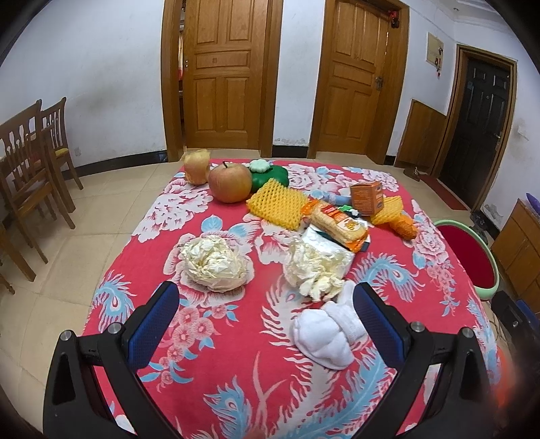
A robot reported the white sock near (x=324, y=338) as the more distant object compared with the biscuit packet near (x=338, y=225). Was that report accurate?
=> no
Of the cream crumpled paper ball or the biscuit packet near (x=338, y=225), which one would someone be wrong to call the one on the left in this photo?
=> the biscuit packet
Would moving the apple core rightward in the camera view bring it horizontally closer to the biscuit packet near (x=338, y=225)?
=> yes
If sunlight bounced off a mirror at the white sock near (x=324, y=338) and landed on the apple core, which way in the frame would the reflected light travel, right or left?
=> left
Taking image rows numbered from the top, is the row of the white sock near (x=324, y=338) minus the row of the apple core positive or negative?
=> positive
